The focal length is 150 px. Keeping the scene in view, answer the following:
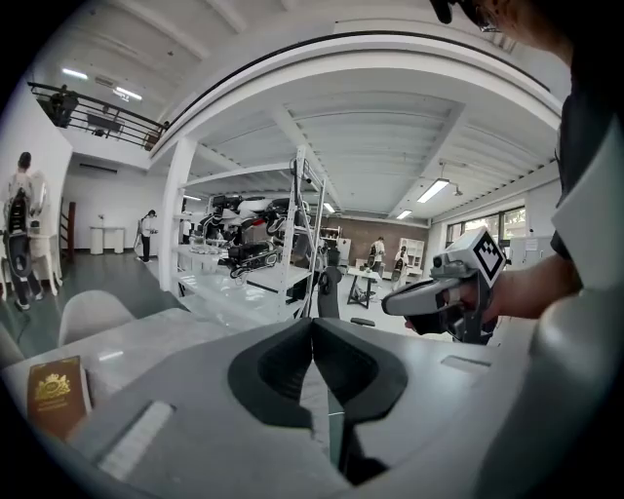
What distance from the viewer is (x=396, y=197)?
3844mm

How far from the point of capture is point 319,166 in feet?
9.410

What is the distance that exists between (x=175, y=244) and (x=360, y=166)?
3.605 metres

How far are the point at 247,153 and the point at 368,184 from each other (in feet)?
9.681

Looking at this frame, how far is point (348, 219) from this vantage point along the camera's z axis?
4948mm

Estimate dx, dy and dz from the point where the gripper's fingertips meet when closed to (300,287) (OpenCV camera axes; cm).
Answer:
(-12.4, 43.9, 157.3)

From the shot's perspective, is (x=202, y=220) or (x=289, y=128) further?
(x=289, y=128)

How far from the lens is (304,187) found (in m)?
1.448

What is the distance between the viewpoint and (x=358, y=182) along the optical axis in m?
3.492

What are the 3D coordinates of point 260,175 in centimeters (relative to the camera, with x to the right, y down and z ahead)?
(-44.8, -63.1, 121.4)

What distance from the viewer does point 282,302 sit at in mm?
1008

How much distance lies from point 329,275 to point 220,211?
1.066 metres

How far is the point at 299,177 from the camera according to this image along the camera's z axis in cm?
94.1

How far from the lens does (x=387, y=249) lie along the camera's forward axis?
15.512 ft

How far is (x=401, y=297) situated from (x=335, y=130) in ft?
7.893

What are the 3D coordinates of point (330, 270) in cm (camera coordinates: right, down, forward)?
(15.3, 19.5, 115.3)

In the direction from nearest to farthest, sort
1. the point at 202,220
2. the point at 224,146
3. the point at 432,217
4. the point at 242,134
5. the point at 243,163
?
1. the point at 202,220
2. the point at 242,134
3. the point at 224,146
4. the point at 243,163
5. the point at 432,217

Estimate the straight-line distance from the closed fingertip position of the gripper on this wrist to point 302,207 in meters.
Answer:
1.039

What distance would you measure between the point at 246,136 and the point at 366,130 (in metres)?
1.970

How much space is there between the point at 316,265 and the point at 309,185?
88.7 centimetres

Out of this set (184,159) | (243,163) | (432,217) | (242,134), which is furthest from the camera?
(432,217)

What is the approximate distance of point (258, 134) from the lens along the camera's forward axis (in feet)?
6.674

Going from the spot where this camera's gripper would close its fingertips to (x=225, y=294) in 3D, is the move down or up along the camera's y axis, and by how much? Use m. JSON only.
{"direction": "down", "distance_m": 0.521}

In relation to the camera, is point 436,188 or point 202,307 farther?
point 436,188

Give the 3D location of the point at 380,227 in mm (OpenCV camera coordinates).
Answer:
(2389, -632, 4731)

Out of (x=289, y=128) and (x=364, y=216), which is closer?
(x=289, y=128)

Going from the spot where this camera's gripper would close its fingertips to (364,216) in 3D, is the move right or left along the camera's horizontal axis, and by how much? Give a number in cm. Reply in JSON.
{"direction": "right", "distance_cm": 175.8}
